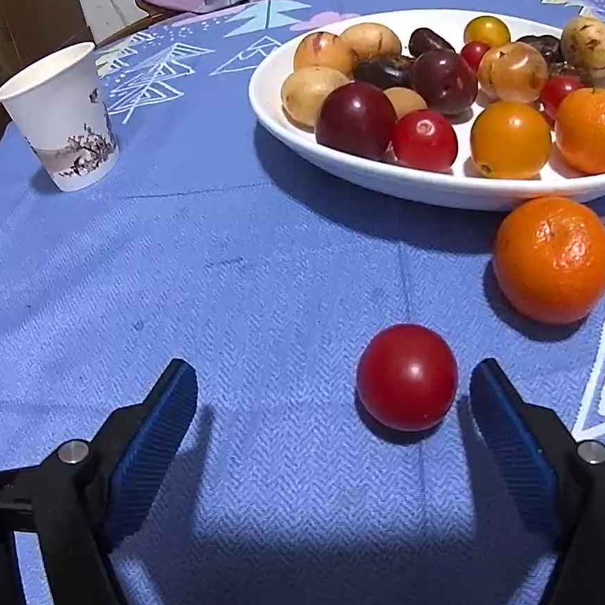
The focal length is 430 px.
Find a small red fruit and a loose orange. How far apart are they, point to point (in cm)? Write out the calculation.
Small red fruit: pixel (406, 376), depth ~ 11.1 cm
Loose orange: pixel (553, 259), depth ~ 12.6 cm
Gap across the image ~ 6.0 cm
Depth gap = 12.6 - 11.1 = 1.5 cm
Distance = sqrt(gap across the image**2 + depth gap**2) = sqrt(6.0**2 + 1.5**2) = 6.2 cm
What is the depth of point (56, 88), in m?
0.196
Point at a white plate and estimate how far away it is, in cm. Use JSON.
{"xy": [449, 195], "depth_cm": 15.6}
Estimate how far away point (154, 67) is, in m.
0.393
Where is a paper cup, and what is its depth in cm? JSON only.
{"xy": [59, 118], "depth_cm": 20.9}
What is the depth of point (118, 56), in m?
0.442
